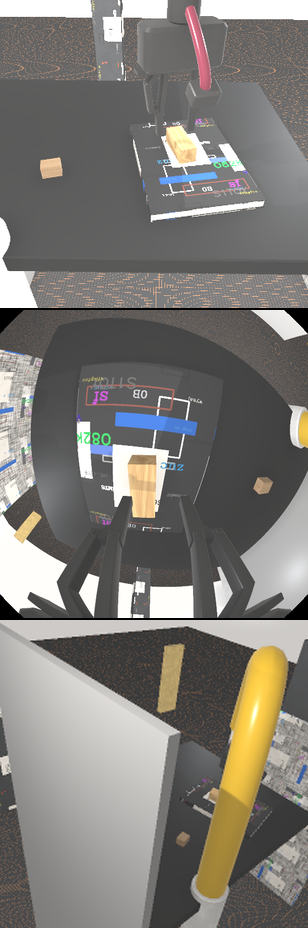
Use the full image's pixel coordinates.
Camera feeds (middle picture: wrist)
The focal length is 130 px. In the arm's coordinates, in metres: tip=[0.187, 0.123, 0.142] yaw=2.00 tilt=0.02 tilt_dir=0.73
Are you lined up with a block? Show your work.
Block: at (142, 485)
Going straight down, the gripper lands at: (155, 477)
Gap right in the image ≈ -0.014 m
Gap up in the image ≈ 0.006 m (as if seen from straight overhead; perspective puts the point's pixel below the landing spot)
Image right, in the arm's axes = (cos(yaw), sin(yaw)) = (cos(2.00), sin(2.00)) = (-0.416, 0.909)
Image up, in the arm's axes = (-sin(yaw), cos(yaw)) = (-0.909, -0.416)
Move = gap right × image right + gap up × image up = -0.014 × (-0.416, 0.909) + 0.006 × (-0.909, -0.416) = (0.000, -0.015) m
New position = tip + move = (0.187, 0.123) + (0.000, -0.015) = (0.187, 0.108) m
Distance to move = √(0.000² + (-0.015)²) = 0.015 m
Lined up (within 0.02 m)? 0.015 < 0.02, so yes
